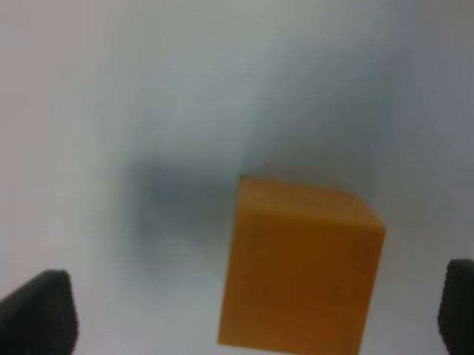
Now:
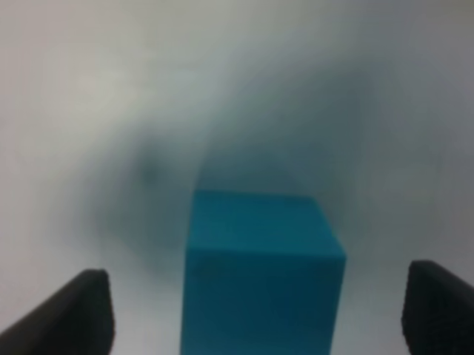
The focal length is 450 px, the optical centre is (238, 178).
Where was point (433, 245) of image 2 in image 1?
out of view
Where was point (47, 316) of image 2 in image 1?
on the gripper
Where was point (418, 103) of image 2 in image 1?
out of view
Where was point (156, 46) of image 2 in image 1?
out of view
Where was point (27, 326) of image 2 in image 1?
on the gripper
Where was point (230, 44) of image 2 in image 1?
out of view
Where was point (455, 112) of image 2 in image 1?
out of view
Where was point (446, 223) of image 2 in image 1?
out of view
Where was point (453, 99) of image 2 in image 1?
out of view
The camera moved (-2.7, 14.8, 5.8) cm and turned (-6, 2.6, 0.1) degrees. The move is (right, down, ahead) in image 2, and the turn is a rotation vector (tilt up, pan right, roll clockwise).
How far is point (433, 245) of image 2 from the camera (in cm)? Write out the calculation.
Match in image 1: out of view, so can't triangulate
Depth ~ 15.9 cm
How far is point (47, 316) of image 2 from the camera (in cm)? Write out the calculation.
Match in image 1: it moves with the camera, so can't triangulate
Depth ~ 9.2 cm
